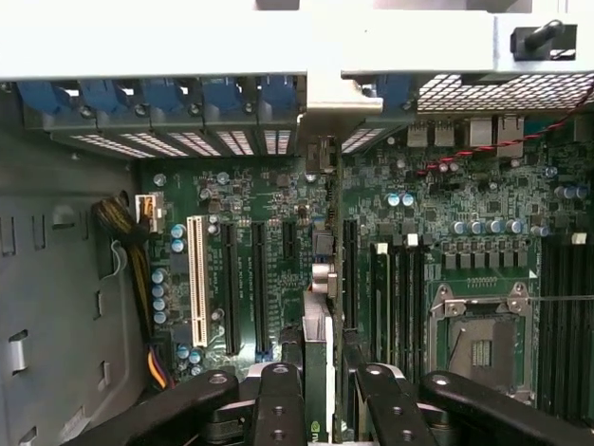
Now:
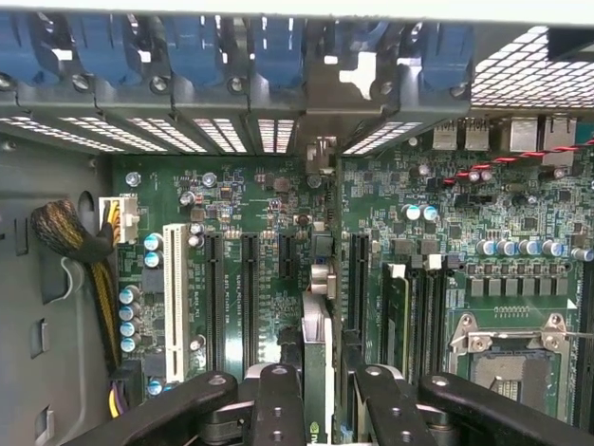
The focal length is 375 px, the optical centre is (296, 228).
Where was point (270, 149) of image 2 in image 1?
[273, 151]
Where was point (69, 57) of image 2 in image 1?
[132, 93]
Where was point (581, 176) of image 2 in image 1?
[536, 165]
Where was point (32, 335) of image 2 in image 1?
[92, 302]
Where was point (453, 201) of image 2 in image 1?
[427, 189]
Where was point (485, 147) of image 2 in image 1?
[451, 143]
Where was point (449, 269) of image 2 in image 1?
[425, 245]
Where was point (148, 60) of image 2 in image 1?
[186, 92]
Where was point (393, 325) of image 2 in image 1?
[379, 293]
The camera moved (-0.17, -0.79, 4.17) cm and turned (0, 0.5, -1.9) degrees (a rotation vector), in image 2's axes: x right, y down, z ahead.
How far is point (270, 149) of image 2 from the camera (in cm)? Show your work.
In image 1: (273, 151)
Lens distortion: small
Corrected for the turn = (273, 151) rotated by (0, -0.5, 1.9) degrees = (272, 150)
Shift in x = 272 - 270 = 2 px, too small to triangulate
Depth: about 18.5 cm
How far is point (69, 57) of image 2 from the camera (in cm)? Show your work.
In image 1: (132, 93)
Lens distortion: small
Corrected for the turn = (132, 93) rotated by (0, -0.5, 1.9) degrees = (133, 87)
Shift in x = 133 - 69 = 64 px
Pixels from centre = 133 - 296 = -163 px
Depth = (focal length * move right - pixels from centre * move ahead) / shift = (375 * (-0.17) - (-163) * 4.17) / 64 = (-63.75 - (-679.71)) / 64 = 615.96 / 64 = 9.6 cm
